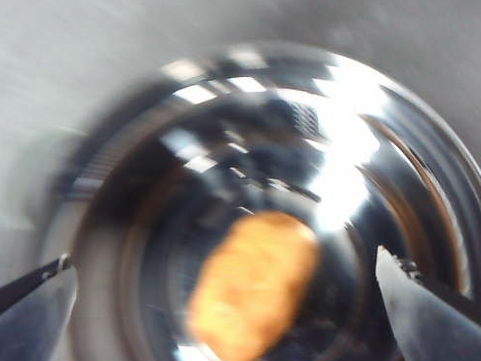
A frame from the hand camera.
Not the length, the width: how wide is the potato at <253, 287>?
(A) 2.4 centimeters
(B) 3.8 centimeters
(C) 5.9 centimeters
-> (C)
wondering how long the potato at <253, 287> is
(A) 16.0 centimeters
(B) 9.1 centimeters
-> (B)
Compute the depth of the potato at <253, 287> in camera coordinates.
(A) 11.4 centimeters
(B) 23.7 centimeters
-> (B)
